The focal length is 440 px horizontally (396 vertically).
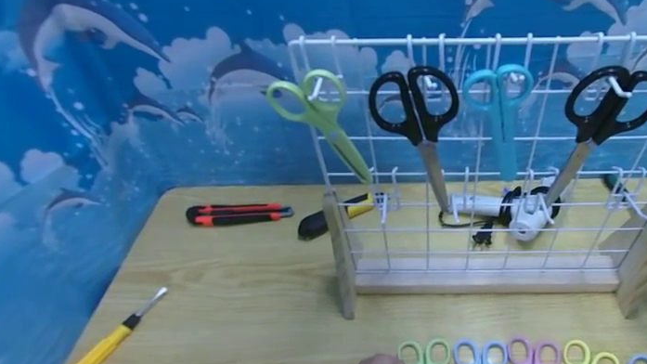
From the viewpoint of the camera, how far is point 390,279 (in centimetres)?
56.9

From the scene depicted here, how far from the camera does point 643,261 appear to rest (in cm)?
43.1

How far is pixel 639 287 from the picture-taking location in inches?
17.57

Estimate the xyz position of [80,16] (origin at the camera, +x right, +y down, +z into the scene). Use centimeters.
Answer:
(-28.9, -22.3, 63.6)

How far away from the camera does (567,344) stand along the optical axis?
464 mm

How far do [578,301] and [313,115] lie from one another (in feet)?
1.395

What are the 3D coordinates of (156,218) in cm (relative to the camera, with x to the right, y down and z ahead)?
(-25.4, 6.6, 76.5)

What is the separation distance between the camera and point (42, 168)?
1.892ft

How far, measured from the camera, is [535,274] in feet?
1.707

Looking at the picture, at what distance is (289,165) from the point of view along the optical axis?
2.451ft

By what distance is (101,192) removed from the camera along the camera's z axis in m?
0.654

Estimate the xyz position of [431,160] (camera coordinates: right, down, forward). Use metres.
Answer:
(0.095, -0.021, 0.385)

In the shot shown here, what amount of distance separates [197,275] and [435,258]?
1.090 feet

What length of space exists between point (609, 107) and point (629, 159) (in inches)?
16.15

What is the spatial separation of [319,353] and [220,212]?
307mm

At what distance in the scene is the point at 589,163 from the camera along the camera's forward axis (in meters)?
0.644
